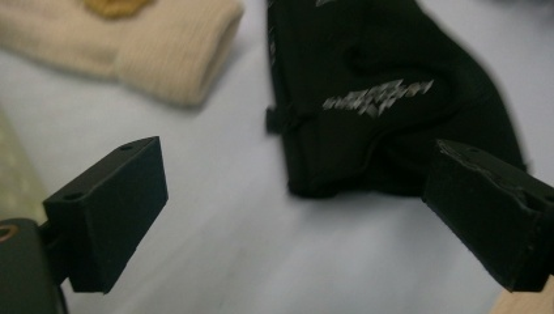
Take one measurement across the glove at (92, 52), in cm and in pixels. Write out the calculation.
Actual size ≈ 12.4 cm
Endpoints: (20, 52), (226, 52)
Apparent size = 226 − 20 = 206 px
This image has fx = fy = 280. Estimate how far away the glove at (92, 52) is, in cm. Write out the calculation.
Distance from the camera = focal length × actual size / apparent size = 280 × 12.4 / 206 = 16.9 cm
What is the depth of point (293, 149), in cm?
14.7
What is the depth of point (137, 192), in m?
0.072
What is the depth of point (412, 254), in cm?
14.0
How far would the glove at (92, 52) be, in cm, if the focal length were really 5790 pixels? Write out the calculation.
Distance from the camera = focal length × actual size / apparent size = 5790 × 12.4 / 206 = 348.5 cm
